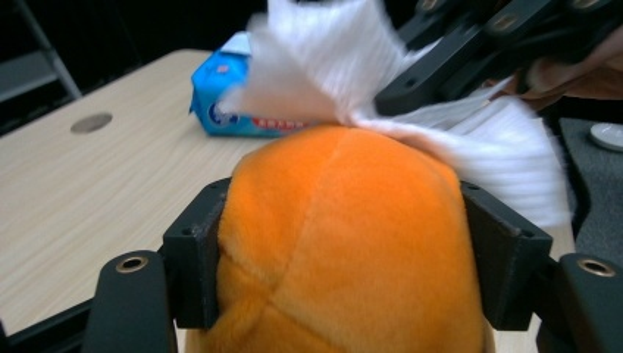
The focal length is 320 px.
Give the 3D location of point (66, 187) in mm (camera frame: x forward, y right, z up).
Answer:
(313, -242, -11)

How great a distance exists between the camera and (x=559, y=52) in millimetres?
110

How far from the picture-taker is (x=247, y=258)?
7.0 cm

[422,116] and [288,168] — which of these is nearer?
[288,168]

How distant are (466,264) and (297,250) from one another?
0.134ft

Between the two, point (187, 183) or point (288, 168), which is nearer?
point (288, 168)

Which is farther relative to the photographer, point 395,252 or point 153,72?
point 153,72

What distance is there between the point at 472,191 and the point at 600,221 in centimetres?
126.4

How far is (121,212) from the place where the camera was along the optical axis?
280mm

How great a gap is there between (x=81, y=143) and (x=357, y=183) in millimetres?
414

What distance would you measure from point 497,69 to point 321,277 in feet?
0.317

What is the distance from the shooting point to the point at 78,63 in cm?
172.1

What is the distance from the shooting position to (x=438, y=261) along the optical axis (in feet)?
0.230

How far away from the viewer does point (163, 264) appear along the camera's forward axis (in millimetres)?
65

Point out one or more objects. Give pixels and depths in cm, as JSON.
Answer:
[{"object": "wipe", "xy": [323, 61], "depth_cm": 8.7}, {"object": "ball", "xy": [346, 237], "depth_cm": 6.7}]

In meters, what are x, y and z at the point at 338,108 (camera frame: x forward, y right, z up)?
(0.097, 0.008, 0.021)

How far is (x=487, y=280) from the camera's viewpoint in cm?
7.4

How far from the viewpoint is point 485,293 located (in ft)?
0.243
